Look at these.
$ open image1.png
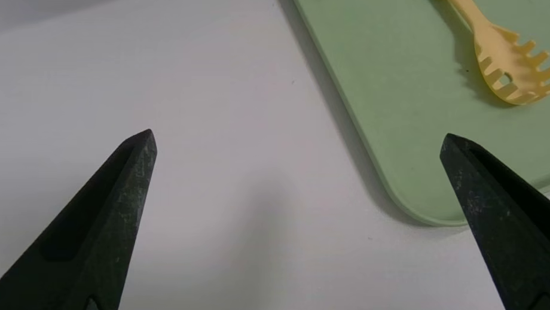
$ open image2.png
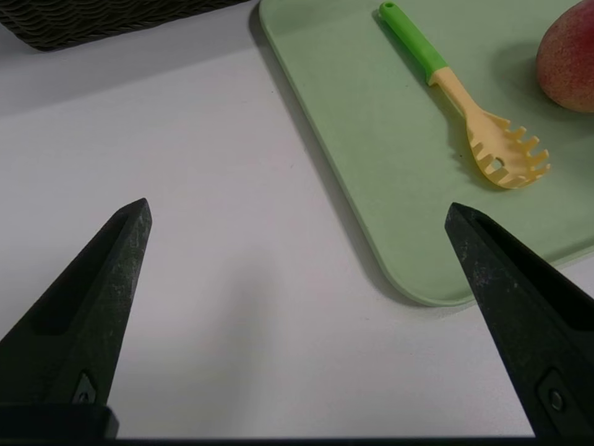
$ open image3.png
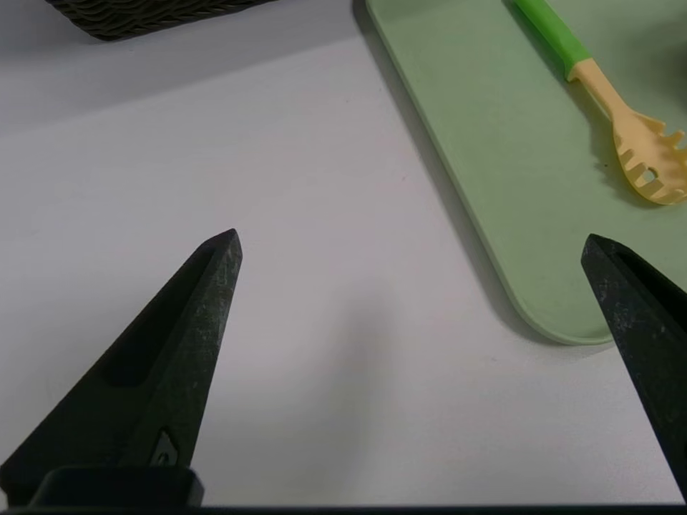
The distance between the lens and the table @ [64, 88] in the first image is 23.9 centimetres.
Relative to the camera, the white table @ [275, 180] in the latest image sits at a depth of 25.4 centimetres.
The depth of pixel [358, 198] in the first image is 22.0 centimetres.
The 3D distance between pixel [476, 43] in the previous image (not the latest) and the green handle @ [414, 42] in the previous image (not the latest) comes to 5.6 centimetres.
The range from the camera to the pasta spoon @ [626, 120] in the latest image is 23.7 centimetres.
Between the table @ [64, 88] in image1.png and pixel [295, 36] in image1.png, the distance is 15.2 centimetres.
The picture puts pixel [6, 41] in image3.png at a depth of 30.0 centimetres.
